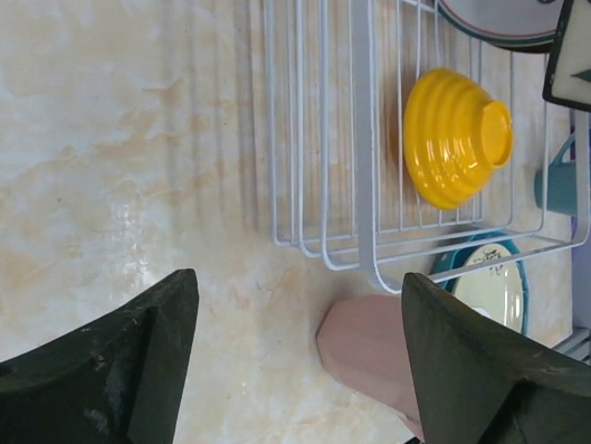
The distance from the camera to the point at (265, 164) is 13.3in.
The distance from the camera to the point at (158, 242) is 11.2in.
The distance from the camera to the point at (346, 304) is 14.2in.
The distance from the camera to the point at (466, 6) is 16.5in.
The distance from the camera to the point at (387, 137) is 16.7in.
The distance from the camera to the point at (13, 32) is 9.2in.
